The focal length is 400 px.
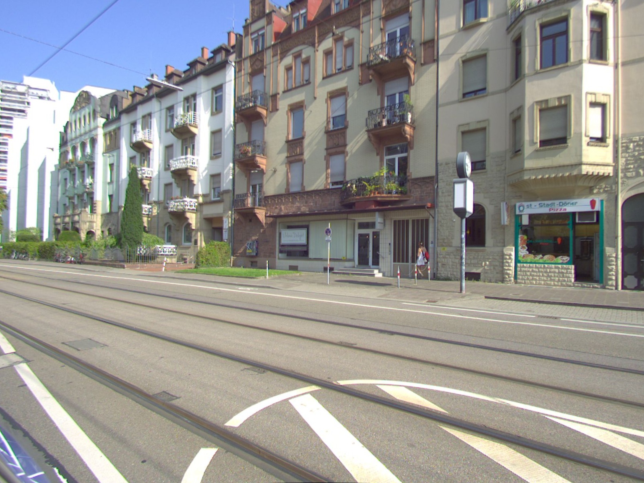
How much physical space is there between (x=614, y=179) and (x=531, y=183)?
2.82m

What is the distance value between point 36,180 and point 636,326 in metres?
79.9

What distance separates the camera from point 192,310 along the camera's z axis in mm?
9814

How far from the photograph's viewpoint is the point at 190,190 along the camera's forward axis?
112 feet

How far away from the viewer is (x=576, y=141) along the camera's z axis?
15.3m

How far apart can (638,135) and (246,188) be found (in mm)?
22774

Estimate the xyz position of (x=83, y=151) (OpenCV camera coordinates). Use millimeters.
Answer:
(-29978, -11037, 50533)

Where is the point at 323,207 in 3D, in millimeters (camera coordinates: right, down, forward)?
(57, -2022, 24811)

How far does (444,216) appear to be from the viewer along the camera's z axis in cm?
1972

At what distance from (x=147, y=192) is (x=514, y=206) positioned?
32795 mm

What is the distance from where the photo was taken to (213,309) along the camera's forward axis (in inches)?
393

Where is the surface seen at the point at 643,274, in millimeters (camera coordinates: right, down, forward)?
(11942, 1201, 14941)

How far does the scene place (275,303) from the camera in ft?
38.6

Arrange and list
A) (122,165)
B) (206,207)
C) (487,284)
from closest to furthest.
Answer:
1. (487,284)
2. (206,207)
3. (122,165)

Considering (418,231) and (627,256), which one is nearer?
(627,256)

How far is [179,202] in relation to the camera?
32.9 meters

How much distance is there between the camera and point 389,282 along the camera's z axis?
19.0 metres

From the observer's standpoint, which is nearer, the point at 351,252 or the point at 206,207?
the point at 351,252

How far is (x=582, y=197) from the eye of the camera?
16.0 meters

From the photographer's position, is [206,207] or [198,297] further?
[206,207]

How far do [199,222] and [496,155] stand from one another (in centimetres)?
2347

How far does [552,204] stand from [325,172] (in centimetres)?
1264

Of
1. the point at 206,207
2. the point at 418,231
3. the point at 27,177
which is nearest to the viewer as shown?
the point at 418,231
